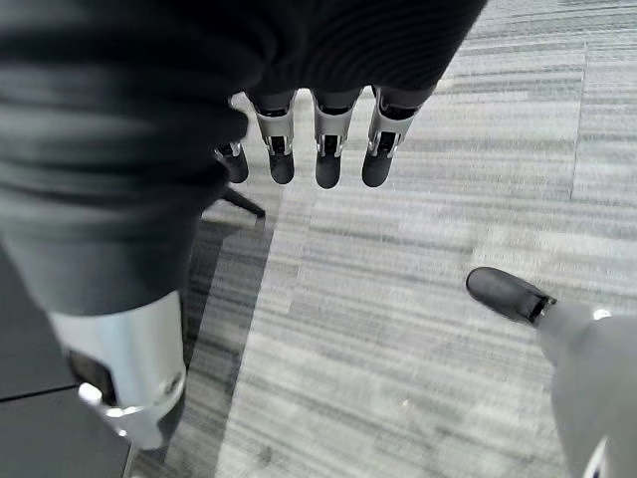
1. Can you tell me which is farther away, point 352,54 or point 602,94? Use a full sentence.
Checking point 352,54 against point 602,94, the farther from the camera turns out to be point 602,94.
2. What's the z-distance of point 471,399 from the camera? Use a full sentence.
From the lens, point 471,399 is about 53.7 cm away.
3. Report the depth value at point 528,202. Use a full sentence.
The z-distance from the camera to point 528,202 is 56.5 cm.
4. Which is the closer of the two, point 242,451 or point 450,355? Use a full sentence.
Checking point 242,451 against point 450,355, the one with less depth is point 450,355.
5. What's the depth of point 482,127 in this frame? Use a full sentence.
Seen from the camera, point 482,127 lies at a depth of 61.4 cm.
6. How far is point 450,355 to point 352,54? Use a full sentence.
Between point 450,355 and point 352,54, the distance is 58.7 cm.
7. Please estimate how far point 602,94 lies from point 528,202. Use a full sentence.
Point 602,94 and point 528,202 sit about 23.1 cm from each other.
